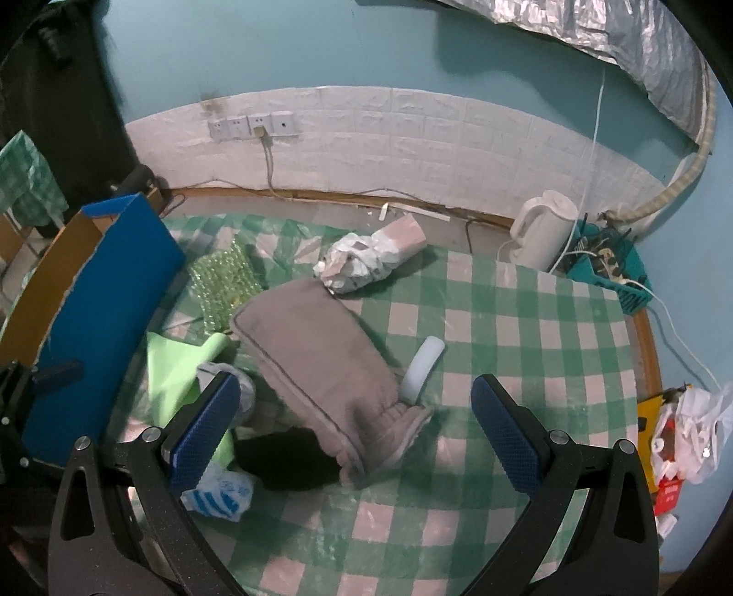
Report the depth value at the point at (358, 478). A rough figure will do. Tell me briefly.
The point at (358, 478) sits 163 millimetres from the camera.
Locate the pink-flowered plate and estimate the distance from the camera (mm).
I can't see the pink-flowered plate here.
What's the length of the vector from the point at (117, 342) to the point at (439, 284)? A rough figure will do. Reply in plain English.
Straight-line distance, the point at (117, 342) to the point at (439, 284): 370 millimetres.
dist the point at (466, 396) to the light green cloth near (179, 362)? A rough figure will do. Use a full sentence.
The real-world distance between the point at (466, 396) and the light green cloth near (179, 362) is approximately 286 millimetres.
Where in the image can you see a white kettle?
(545, 234)
